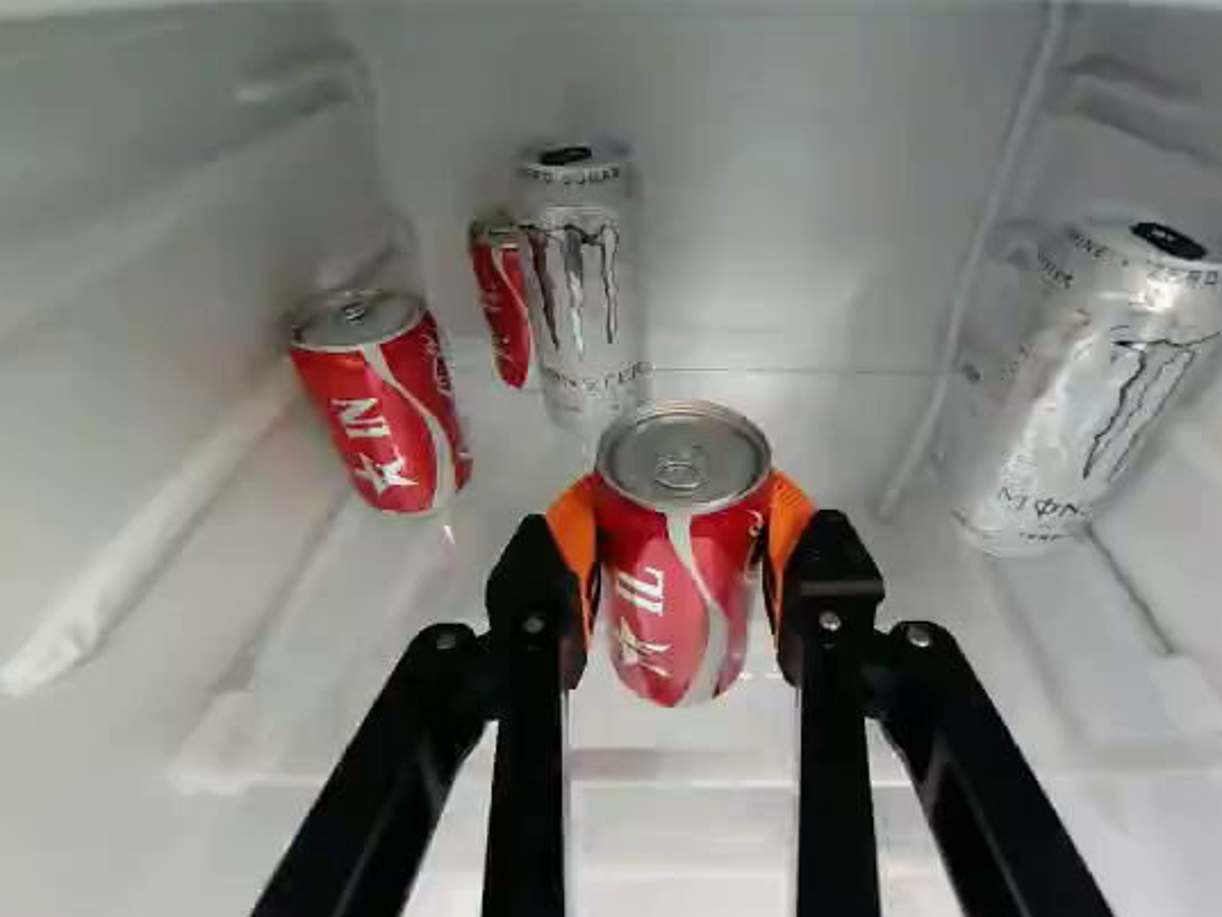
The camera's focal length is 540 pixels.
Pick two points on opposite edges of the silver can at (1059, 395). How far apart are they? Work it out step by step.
True span: about 14.3 cm
Endpoints: (965, 531), (1175, 228)
Apparent span = sqrt((1175 - 965)^2 + (531 - 228)^2) = 369 px
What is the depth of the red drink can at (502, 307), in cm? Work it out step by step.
True span: about 9.9 cm
Endpoints: (490, 216), (513, 385)
Apparent span = sqrt((513 - 490)^2 + (385 - 216)^2) = 171 px
Depth = focal length * true span / apparent span = 540 * 9.9 / 171 = 31.3 cm
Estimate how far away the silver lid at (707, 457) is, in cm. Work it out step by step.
True span: about 5.2 cm
Endpoints: (597, 457), (770, 457)
Apparent span = 770 - 597 = 173 px
Depth = focal length * true span / apparent span = 540 * 5.2 / 173 = 16.2 cm
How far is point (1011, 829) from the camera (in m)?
0.085
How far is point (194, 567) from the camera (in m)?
0.191
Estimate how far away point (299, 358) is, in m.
0.222
